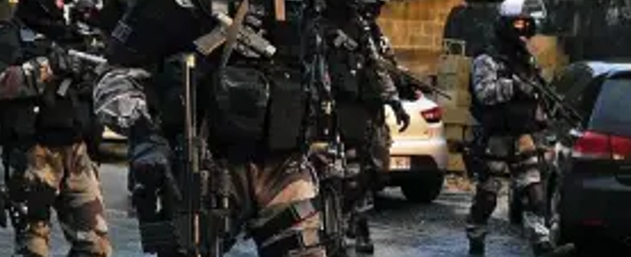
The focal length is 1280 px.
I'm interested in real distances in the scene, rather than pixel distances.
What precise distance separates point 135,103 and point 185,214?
1.26 ft

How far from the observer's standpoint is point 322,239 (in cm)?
413

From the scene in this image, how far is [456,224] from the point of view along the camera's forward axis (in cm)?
1145

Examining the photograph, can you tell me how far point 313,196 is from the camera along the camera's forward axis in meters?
4.16

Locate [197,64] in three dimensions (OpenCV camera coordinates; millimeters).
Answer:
(-370, -200, 4017)

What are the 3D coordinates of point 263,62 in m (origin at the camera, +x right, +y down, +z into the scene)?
(-0.17, -0.21, 4.08)

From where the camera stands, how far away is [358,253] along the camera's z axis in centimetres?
946

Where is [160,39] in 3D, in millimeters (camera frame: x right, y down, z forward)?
(-493, -285, 4087)

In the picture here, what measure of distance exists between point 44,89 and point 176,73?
1.94 meters

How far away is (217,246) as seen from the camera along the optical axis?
3.99 meters

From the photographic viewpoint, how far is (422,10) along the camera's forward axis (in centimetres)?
1985

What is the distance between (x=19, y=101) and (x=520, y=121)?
418 centimetres

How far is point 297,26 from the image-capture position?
4171mm

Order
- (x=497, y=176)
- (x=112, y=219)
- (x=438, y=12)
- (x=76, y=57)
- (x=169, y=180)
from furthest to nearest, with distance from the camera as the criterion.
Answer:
(x=438, y=12), (x=112, y=219), (x=497, y=176), (x=76, y=57), (x=169, y=180)

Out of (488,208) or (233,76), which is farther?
(488,208)

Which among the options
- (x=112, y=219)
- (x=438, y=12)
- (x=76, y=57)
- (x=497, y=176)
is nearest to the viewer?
(x=76, y=57)

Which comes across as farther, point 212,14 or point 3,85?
point 3,85

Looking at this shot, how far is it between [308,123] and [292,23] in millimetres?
326

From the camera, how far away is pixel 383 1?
9.19 meters

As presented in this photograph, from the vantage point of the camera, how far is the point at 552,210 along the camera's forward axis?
31.9 feet

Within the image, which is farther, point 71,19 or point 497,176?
point 497,176

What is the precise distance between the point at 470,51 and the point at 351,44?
9.16 m

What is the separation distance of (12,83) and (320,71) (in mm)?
2040
